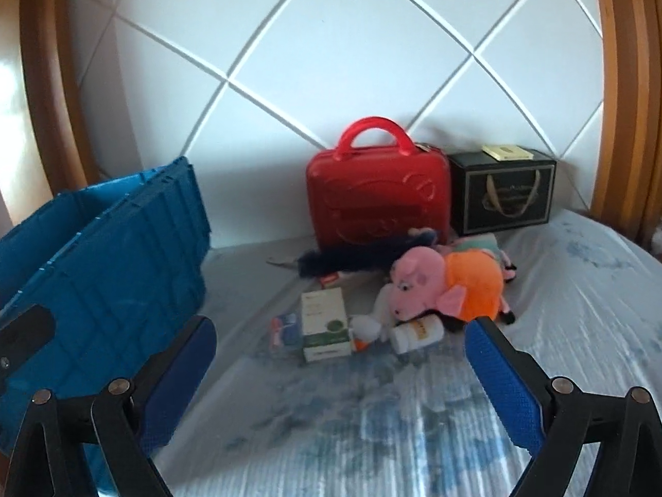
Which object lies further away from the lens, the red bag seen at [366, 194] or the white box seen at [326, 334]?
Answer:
the red bag
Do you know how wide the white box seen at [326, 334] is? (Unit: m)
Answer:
0.075 metres
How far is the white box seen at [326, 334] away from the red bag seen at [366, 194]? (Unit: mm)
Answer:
276 millimetres
